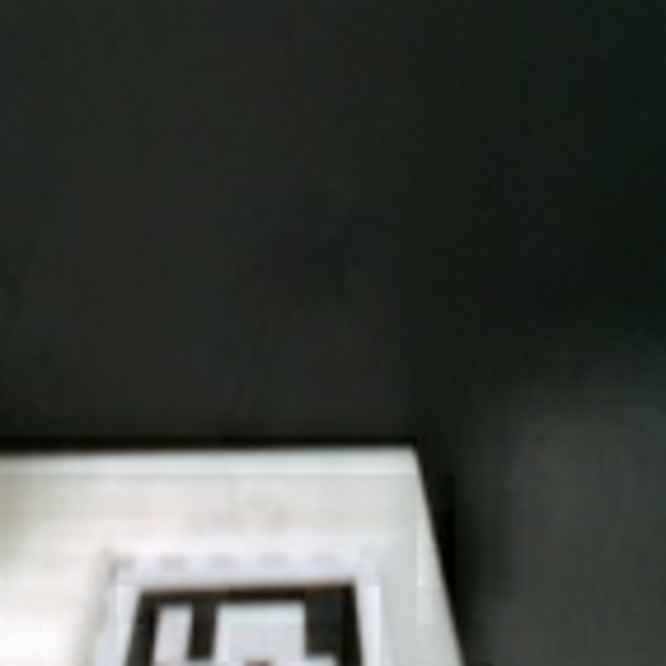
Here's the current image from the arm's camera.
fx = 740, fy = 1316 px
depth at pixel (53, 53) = 77 mm
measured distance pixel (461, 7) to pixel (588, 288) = 22 mm
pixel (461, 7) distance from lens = 76 mm
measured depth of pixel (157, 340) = 83 mm
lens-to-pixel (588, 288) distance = 82 mm
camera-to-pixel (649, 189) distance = 80 mm
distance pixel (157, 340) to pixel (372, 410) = 25 mm
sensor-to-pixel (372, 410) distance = 85 mm
